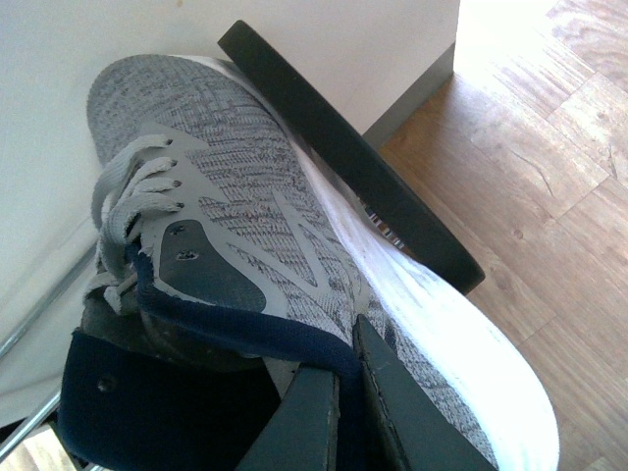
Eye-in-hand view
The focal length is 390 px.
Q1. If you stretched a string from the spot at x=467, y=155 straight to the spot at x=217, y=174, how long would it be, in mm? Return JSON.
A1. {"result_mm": 649}

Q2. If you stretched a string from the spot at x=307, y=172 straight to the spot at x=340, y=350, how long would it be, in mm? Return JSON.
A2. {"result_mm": 96}

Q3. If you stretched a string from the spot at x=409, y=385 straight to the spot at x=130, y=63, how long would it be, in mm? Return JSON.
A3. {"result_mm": 227}

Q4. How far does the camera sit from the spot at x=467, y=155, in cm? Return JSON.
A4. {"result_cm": 70.0}

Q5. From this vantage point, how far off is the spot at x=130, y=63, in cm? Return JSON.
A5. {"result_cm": 21.8}

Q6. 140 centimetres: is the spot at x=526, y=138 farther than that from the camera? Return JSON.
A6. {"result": false}

